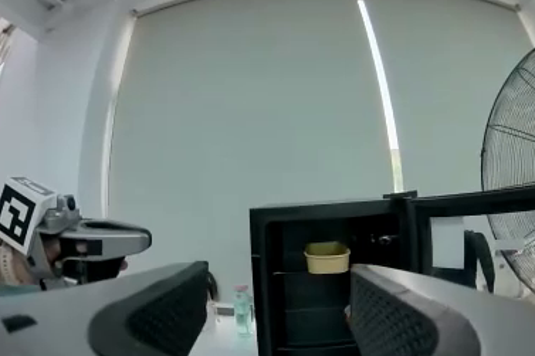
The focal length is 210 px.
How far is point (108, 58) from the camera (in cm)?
119.7
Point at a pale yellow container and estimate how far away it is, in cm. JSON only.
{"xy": [327, 258], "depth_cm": 49.6}
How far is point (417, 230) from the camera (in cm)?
40.1
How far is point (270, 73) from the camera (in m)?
1.20
